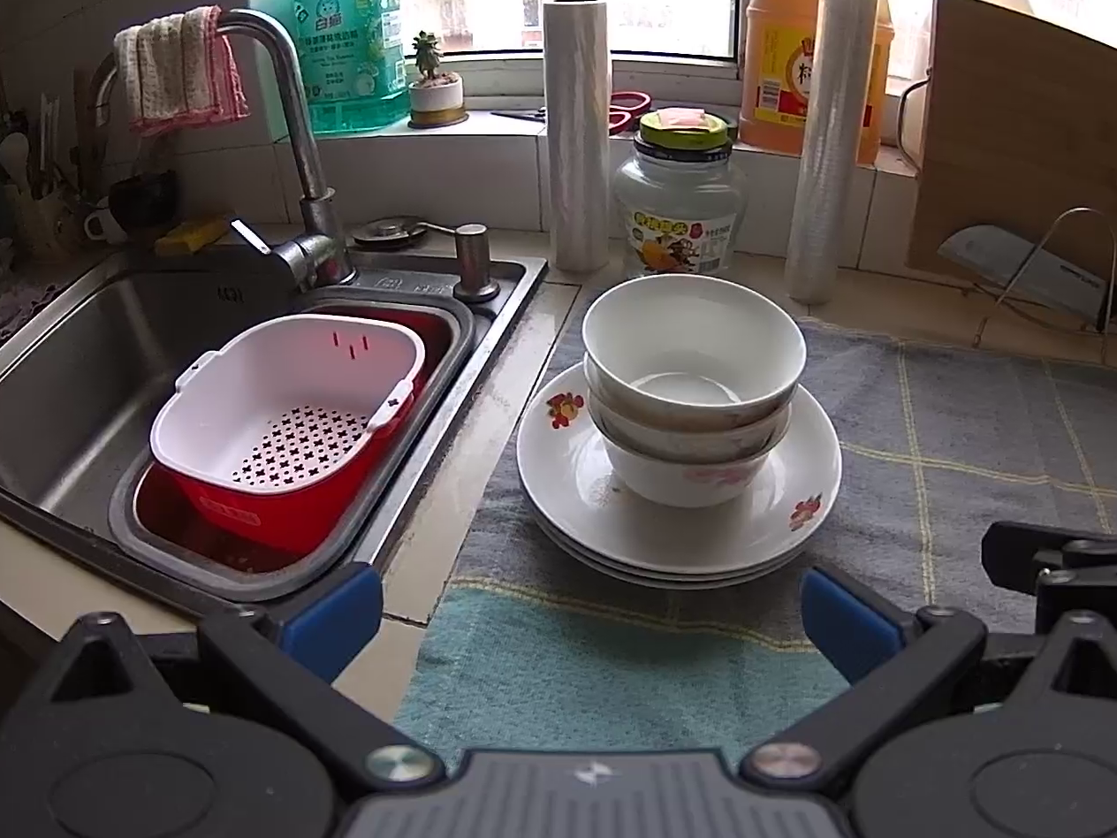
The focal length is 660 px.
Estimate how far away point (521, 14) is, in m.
0.67
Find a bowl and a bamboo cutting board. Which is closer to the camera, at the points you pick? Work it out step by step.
Bowl: at (686, 352), depth ≈ 36.7 cm
Bamboo cutting board: at (1044, 120), depth ≈ 43.2 cm
Compare the depths: 36.7 < 43.2
Answer: bowl
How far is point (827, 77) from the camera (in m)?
0.45
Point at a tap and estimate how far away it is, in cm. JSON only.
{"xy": [317, 260], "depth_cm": 57.6}
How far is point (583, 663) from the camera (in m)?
0.31
